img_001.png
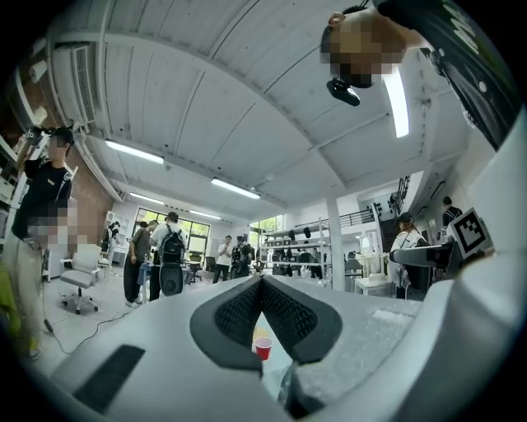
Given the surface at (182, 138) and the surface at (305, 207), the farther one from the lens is the surface at (305, 207).
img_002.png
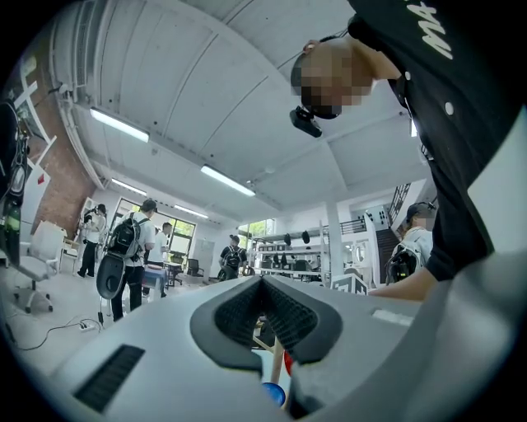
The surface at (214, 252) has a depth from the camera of 5.55 m.
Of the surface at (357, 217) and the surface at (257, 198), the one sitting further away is the surface at (357, 217).
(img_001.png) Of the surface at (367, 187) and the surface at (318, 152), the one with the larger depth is the surface at (367, 187).
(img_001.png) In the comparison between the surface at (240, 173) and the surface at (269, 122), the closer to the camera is the surface at (269, 122).
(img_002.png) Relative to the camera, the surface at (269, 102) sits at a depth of 1.29 m.
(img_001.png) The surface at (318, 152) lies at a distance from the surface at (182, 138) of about 2.40 m.
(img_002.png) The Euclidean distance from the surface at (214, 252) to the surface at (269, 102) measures 5.92 m.
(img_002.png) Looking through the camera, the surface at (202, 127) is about 1.65 m away.
